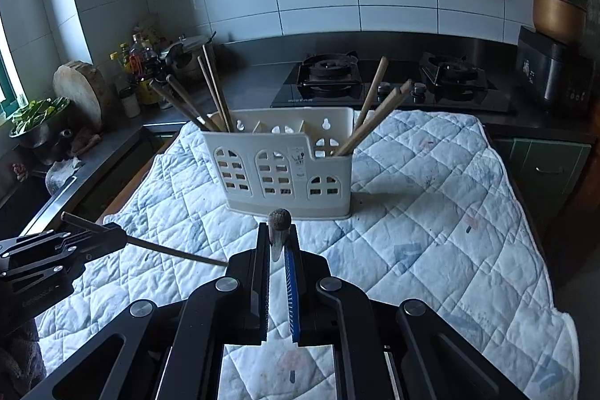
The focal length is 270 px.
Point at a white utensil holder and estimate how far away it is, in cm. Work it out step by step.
Pixel: (277, 160)
Opposite edges: (213, 163), (351, 163)
Span in pixels = 351 − 213 = 138 px
Real span ≈ 18.1 cm
Depth = focal length × real span / span in pixels = 270 × 18.1 / 138 = 35.4 cm
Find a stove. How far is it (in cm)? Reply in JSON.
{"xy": [447, 82], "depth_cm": 69.6}
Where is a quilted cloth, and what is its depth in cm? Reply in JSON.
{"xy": [435, 229], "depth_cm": 31.9}
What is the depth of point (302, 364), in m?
0.220
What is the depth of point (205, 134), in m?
0.340
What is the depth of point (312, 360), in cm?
22.2
